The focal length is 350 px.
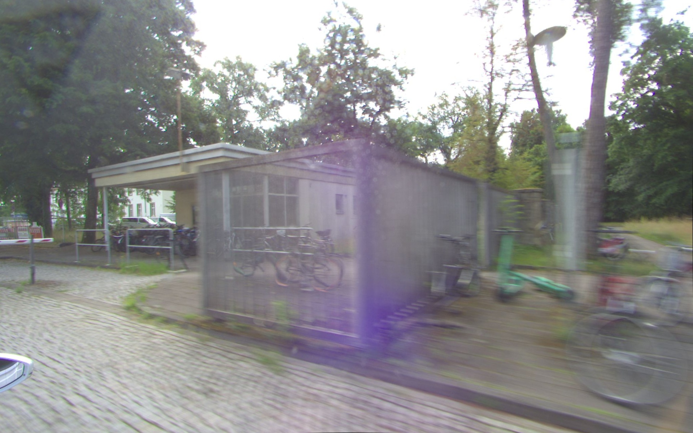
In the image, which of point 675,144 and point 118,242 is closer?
point 118,242

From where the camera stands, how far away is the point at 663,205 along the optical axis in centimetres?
3816

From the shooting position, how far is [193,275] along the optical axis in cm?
877

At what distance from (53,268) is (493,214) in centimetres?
1413

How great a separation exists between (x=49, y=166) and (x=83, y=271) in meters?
13.6

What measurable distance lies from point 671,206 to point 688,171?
584 centimetres

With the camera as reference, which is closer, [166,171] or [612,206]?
[166,171]

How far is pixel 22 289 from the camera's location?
807 centimetres

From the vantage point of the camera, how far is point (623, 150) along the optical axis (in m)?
37.9

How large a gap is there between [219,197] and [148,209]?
65.8m

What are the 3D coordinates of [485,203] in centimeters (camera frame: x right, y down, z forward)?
(344, -46, 878)

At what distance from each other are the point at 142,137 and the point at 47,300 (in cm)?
1495

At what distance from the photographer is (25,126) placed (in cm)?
1736

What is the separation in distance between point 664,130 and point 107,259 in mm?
52589

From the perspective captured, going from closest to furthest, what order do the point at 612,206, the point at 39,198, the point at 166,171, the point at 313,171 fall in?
the point at 313,171 < the point at 166,171 < the point at 39,198 < the point at 612,206

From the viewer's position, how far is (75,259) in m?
13.4

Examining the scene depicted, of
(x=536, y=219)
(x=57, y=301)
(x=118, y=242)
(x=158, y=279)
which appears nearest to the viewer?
(x=57, y=301)

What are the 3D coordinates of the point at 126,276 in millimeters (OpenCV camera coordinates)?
(-5996, 1386, 9634)

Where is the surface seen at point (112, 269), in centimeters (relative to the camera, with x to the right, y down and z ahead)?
(-729, 138, 1102)

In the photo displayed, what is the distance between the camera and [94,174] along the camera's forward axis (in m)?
20.8

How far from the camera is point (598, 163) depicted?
28.3 ft

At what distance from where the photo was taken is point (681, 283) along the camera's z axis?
484cm
